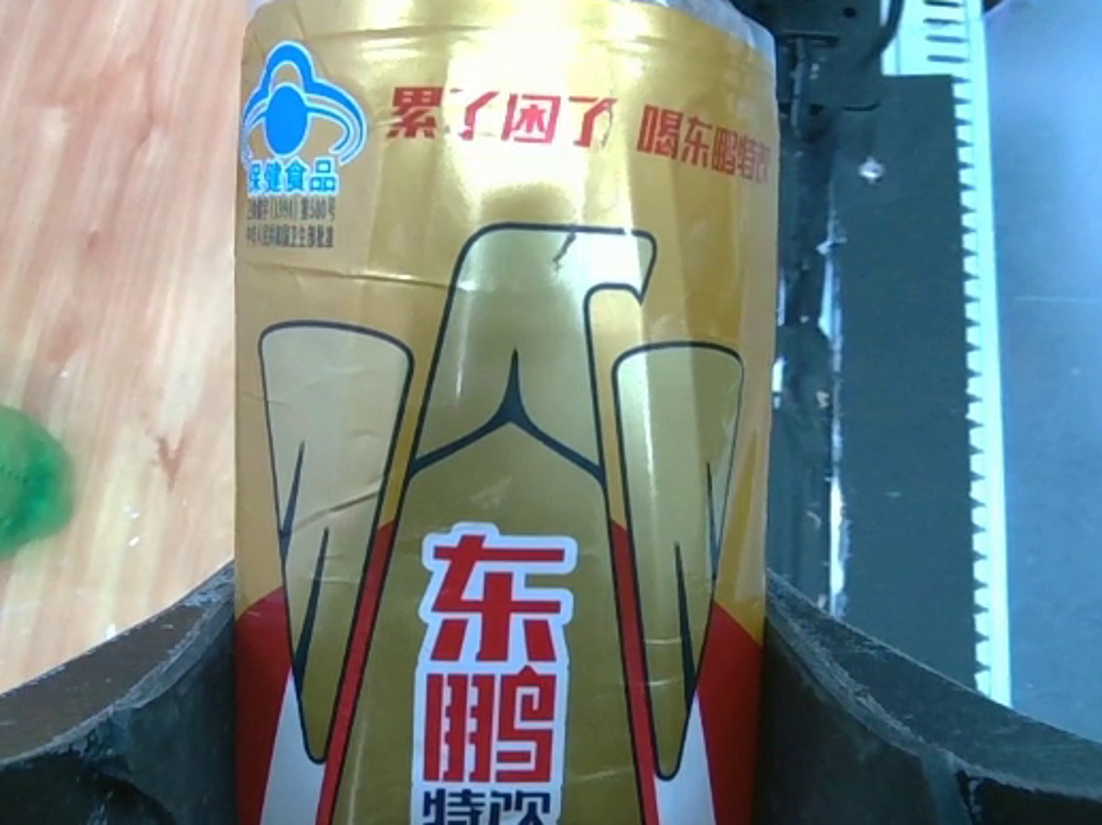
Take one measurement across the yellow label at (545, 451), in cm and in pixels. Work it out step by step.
Physical size ~ 5.7 cm
Edges: (237, 444), (765, 456)
Size in pixels = sqrt((765 - 237)**2 + (456 - 444)**2) = 528 px
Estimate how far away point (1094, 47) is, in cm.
41.7
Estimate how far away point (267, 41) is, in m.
0.092
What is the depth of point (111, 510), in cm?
37.8
